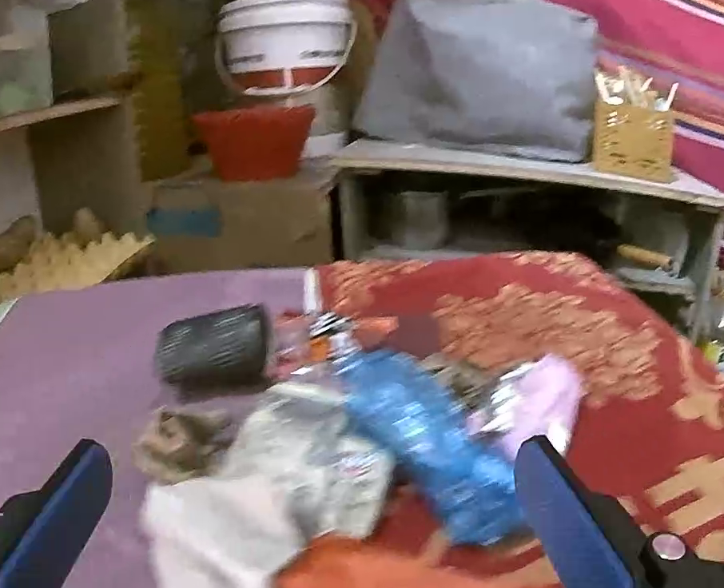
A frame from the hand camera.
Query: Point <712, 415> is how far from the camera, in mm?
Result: Depth: 300 mm.
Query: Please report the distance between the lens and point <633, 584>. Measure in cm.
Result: Roughly 6.1 cm from the viewpoint.
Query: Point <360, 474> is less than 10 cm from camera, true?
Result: no
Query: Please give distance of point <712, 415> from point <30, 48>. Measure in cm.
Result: My estimate is 91.8 cm.
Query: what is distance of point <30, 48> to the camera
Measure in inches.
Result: That's 21.5 in.
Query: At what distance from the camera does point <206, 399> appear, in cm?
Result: 33.9 cm or so.
